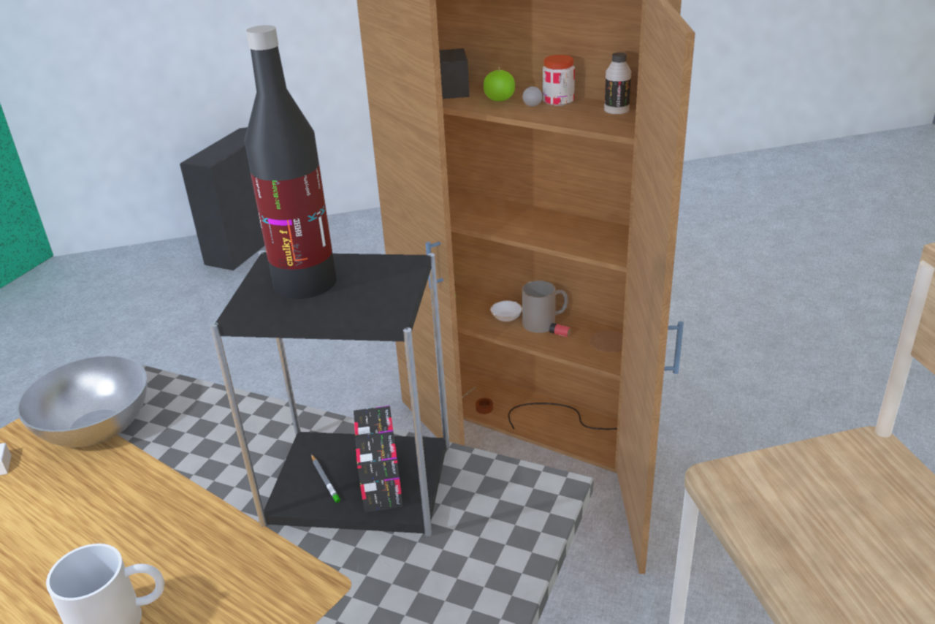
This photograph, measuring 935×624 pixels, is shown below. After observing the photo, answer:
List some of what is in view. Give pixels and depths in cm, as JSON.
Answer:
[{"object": "mug", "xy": [92, 576], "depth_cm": 102.9}, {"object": "pencil", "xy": [326, 480], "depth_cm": 117.9}]

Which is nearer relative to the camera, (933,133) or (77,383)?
(77,383)

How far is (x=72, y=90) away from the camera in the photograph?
306.8cm

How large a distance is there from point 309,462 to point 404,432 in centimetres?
15.0

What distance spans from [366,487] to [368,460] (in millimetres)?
41

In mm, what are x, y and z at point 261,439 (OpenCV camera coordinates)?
(-309, 191, 1293)

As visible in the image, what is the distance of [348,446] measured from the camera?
4.084 ft

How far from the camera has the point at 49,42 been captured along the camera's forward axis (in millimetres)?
2970

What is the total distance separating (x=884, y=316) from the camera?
2743 millimetres

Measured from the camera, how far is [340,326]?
96.0 centimetres

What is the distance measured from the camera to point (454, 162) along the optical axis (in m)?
2.22

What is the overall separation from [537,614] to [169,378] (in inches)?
29.59

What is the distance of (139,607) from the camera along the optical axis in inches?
40.59

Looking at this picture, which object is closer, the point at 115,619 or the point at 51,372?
the point at 115,619

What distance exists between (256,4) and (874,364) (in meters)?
2.37

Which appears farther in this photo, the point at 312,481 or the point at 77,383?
the point at 77,383

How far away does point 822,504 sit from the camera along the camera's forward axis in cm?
146.7

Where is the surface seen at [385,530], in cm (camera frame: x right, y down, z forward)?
(-10.7, 28.4, 112.5)
